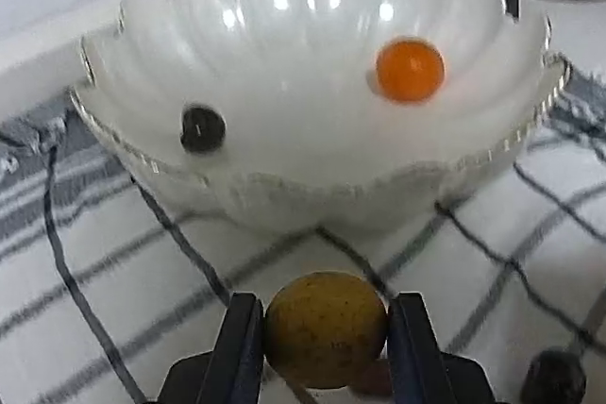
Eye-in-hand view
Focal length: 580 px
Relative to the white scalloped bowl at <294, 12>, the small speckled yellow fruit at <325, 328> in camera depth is closer.
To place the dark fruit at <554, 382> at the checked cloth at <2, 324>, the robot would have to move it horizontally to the left in the image.
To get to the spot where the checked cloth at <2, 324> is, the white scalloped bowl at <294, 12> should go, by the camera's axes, 139 millimetres to the left, 195 millimetres down and 182 millimetres back.
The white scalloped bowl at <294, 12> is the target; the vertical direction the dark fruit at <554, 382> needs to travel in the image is up.
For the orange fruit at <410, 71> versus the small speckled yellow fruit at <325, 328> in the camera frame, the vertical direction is up.
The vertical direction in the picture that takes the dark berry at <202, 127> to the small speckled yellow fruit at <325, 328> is down.
